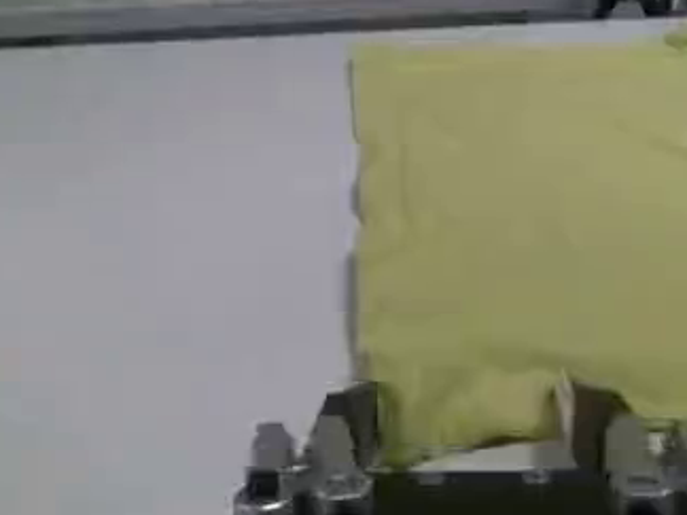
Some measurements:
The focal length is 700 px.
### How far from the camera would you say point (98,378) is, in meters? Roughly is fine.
0.25

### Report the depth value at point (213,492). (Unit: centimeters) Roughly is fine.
21

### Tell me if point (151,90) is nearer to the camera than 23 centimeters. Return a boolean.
false

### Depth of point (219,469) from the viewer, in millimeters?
215

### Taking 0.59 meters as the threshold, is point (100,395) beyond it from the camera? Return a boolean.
false

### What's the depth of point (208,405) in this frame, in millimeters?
238

